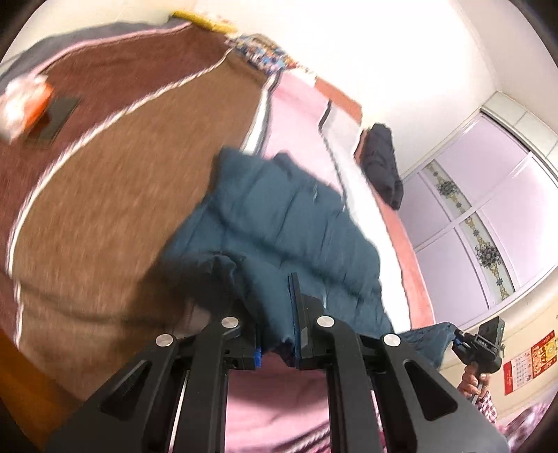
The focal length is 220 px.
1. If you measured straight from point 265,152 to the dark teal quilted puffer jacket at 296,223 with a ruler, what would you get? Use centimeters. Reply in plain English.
Point 265,152 and the dark teal quilted puffer jacket at 296,223 sit about 28.2 cm from each other.
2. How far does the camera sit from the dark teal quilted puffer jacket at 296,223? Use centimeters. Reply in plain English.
The camera sees the dark teal quilted puffer jacket at 296,223 at a depth of 37.6 cm.
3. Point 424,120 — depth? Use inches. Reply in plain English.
Measured from the camera, point 424,120 is 60.1 in away.
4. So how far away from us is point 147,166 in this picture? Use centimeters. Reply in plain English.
The z-distance from the camera to point 147,166 is 29.6 cm.
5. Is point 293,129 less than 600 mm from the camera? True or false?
False.
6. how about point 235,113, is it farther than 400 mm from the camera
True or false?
True.
